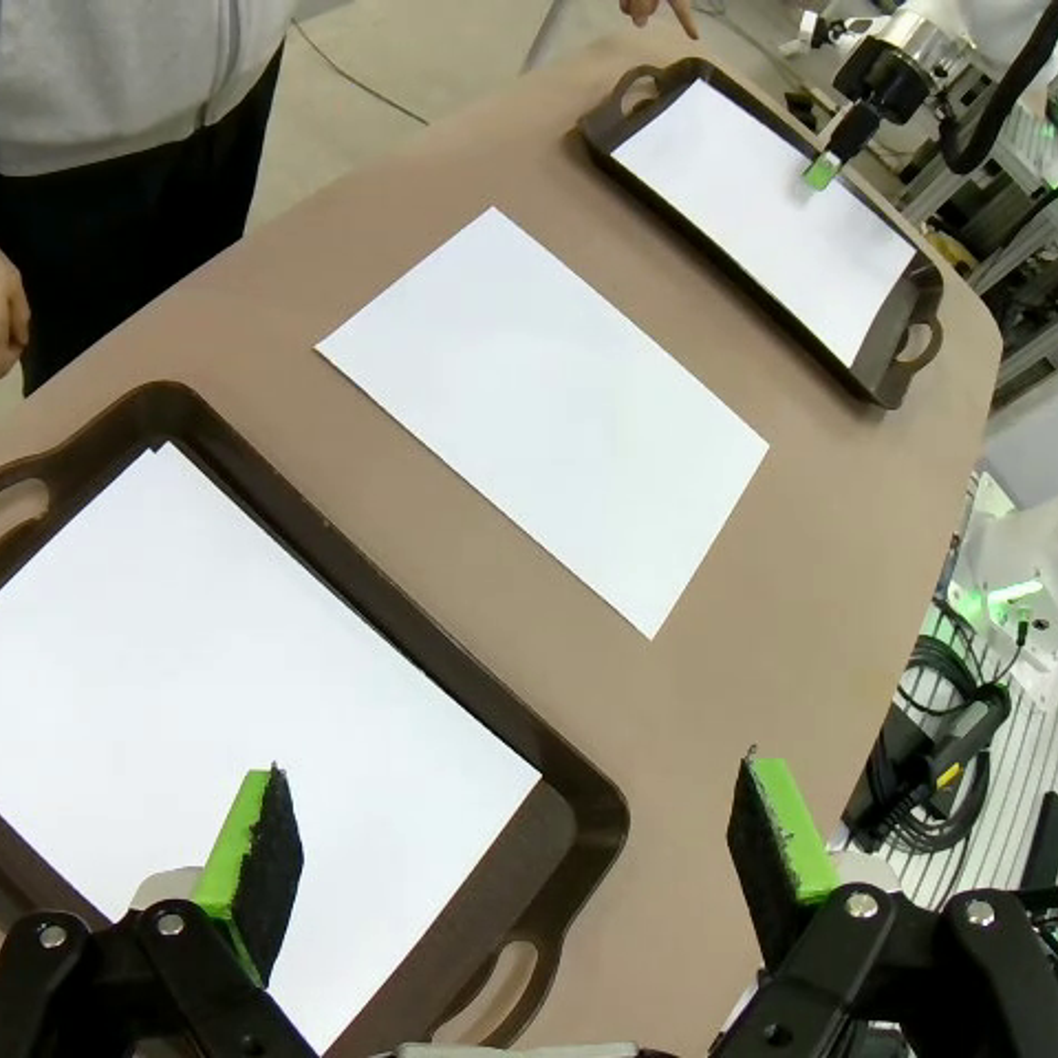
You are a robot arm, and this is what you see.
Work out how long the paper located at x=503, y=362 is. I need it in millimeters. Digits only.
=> 294
